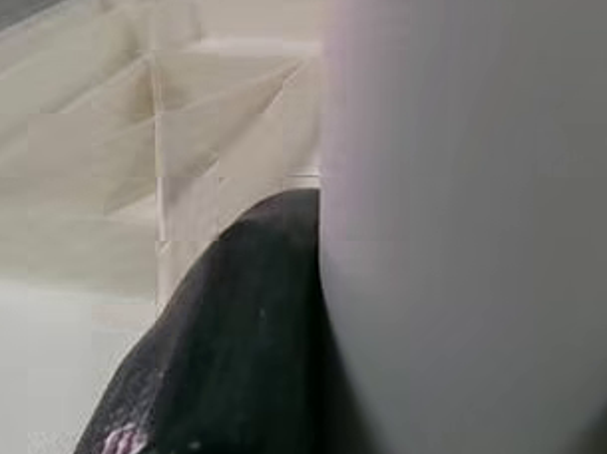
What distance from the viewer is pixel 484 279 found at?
0.200 feet

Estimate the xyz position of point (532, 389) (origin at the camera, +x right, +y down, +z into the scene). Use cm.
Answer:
(1.8, 1.3, 6.4)

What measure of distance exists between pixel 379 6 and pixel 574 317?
2.9 centimetres

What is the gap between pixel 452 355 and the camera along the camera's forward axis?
6.4 cm

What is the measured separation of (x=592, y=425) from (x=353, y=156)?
0.030 m

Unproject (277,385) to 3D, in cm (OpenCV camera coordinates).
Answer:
(-0.2, 1.2, 6.3)

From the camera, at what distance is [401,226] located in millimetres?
62

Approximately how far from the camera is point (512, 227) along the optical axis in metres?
0.059

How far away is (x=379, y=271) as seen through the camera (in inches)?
2.56

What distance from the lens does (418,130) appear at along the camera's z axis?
0.059m

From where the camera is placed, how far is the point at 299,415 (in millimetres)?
67

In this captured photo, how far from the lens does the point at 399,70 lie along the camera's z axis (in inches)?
2.33

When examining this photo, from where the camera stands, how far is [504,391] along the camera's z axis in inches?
2.54

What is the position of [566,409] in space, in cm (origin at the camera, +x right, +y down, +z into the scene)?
(2.2, 1.5, 6.6)
